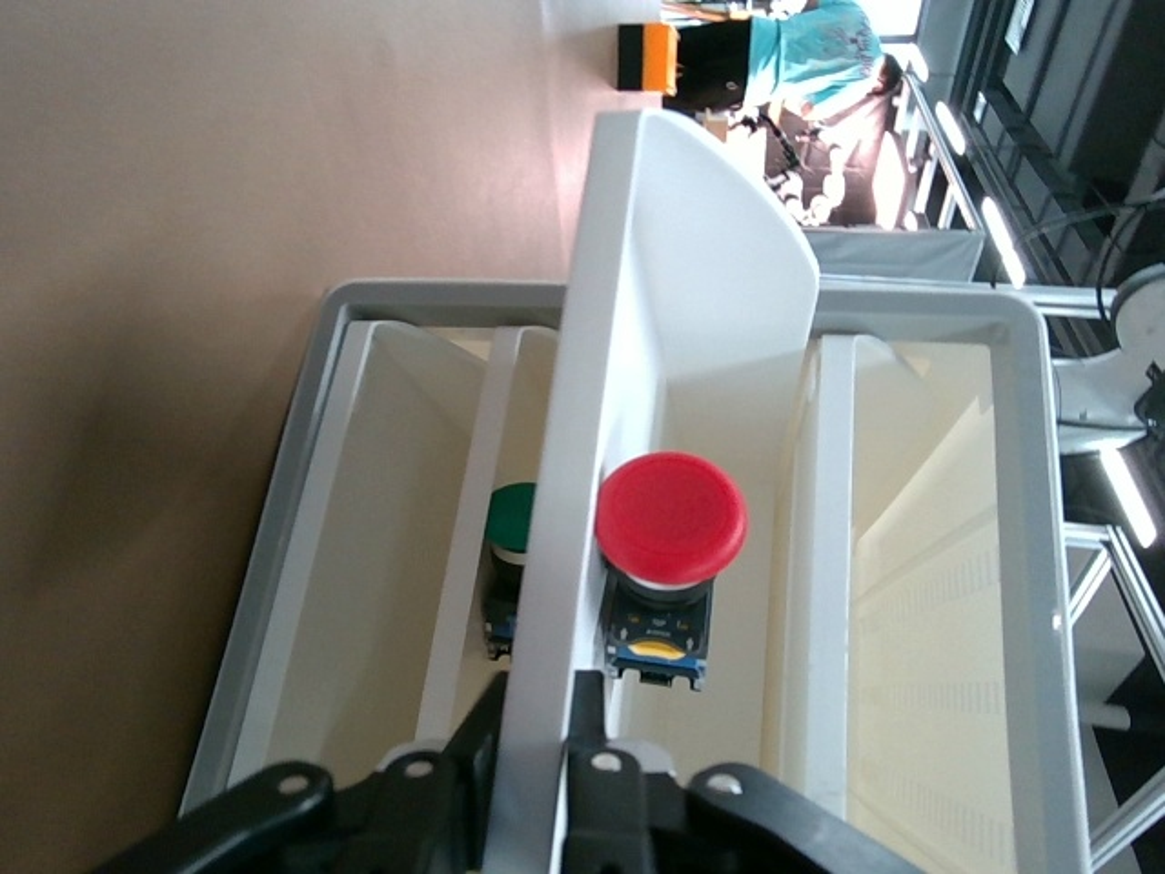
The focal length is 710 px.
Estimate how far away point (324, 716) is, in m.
0.29
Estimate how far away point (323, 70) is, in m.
0.29
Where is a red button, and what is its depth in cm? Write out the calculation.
Location: (674, 514)
Edges: (664, 583), (680, 453)
Size in the image = sqrt((680 - 664)^2 + (583 - 453)^2) = 131 px
True size: about 3.1 cm
Distance = focal length * true size / size in the image = 710 * 3.1 / 131 = 16.8 cm
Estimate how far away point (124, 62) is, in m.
0.20
